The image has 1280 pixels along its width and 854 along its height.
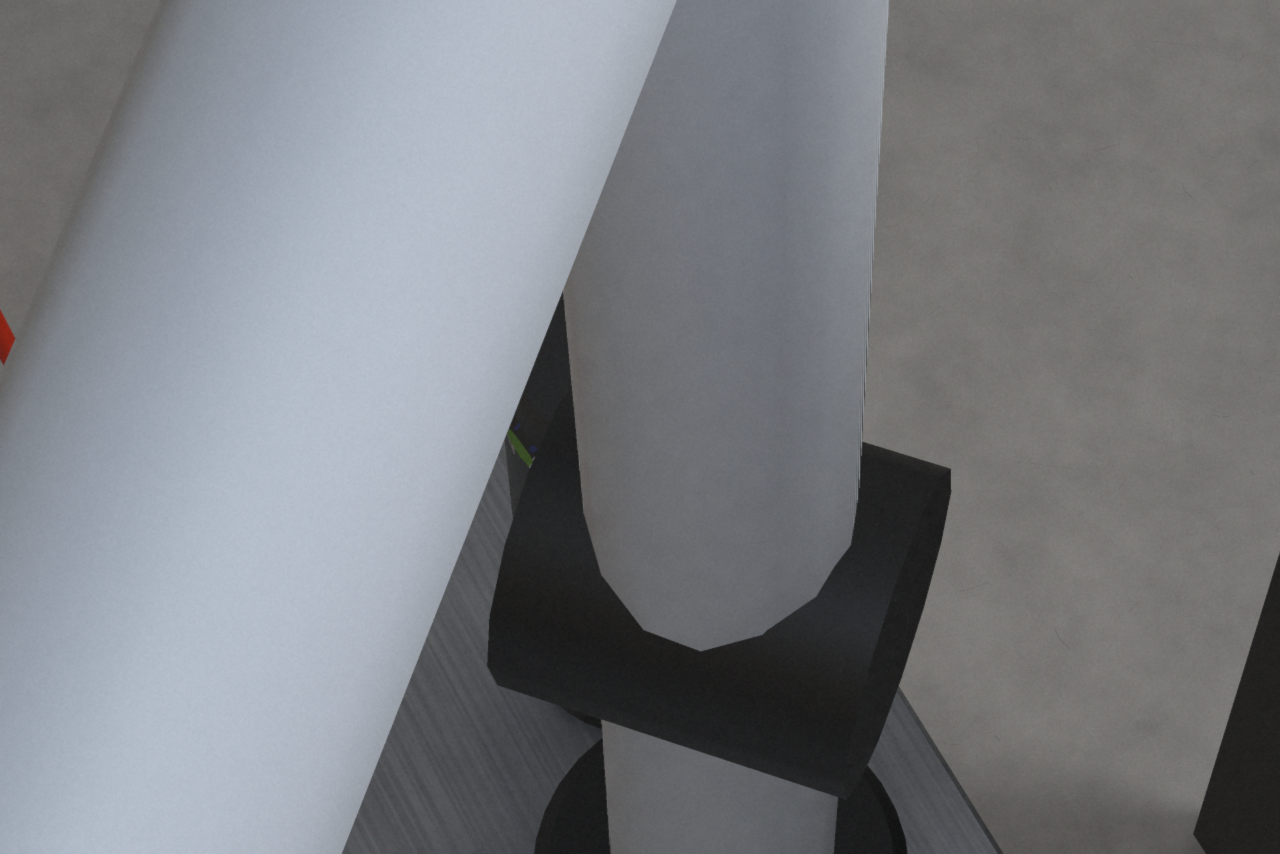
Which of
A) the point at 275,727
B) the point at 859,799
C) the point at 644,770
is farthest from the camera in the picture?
the point at 859,799

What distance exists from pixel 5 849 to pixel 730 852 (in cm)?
44.0

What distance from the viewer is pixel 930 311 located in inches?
75.30

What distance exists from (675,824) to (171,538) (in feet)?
1.392

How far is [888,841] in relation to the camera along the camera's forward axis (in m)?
0.851

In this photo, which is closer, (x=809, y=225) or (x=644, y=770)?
(x=809, y=225)

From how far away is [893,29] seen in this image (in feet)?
6.609

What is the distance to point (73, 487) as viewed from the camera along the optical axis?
1.164 feet

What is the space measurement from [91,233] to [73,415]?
0.88 inches

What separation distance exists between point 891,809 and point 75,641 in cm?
52.9

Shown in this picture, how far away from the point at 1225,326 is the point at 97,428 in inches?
62.87

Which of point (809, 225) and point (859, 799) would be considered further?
point (859, 799)

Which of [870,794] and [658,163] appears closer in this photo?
[658,163]

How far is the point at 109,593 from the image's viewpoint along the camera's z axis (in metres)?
0.351

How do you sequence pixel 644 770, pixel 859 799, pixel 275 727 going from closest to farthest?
1. pixel 275 727
2. pixel 644 770
3. pixel 859 799

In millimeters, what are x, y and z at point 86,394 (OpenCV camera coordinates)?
(-59, -3, 359)

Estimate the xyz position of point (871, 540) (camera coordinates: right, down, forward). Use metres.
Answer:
(0.047, 0.023, 0.679)

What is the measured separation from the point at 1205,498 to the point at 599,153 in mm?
1501

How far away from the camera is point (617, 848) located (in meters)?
0.812

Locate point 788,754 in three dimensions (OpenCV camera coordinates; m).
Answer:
(0.031, 0.067, 0.691)

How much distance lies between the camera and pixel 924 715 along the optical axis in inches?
70.24

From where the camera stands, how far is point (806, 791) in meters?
0.763

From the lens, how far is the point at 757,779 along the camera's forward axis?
0.742 metres
